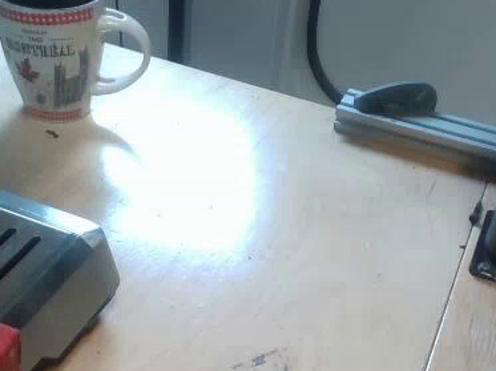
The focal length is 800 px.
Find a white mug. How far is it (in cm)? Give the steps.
Position in the image: (55, 19)
Endpoints: (7, 58), (127, 14)
Apparent span = sqrt((127 - 7)^2 + (58 - 14)^2) = 128 px
True span ≈ 9.6 cm
Depth = focal length * true span / apparent span = 800 * 9.6 / 128 = 60.0 cm
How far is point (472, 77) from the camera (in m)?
1.47
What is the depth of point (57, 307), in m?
0.43
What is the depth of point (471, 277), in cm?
54.6
